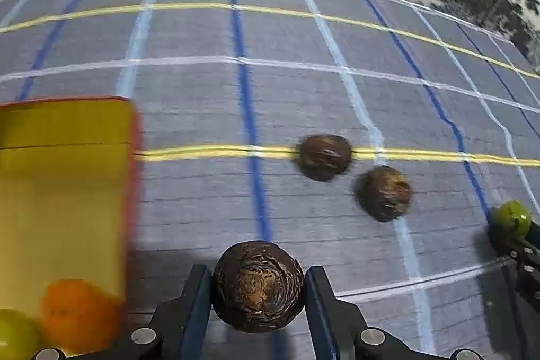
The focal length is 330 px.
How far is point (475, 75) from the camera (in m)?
0.37
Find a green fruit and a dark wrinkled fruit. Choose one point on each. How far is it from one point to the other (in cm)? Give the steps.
Green fruit: at (6, 334), depth ≈ 11.7 cm
Dark wrinkled fruit: at (256, 283), depth ≈ 11.1 cm
Gap in the image plane ≈ 13.3 cm
Depth gap = 11.7 - 11.1 = 0.6 cm
Total distance = √(gap in the image plane² + depth gap²) = √(13.3² + 0.6²) = 13.3 cm
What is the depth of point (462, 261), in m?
0.21
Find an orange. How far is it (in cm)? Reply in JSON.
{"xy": [79, 319], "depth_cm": 13.2}
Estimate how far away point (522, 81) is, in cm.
41.4
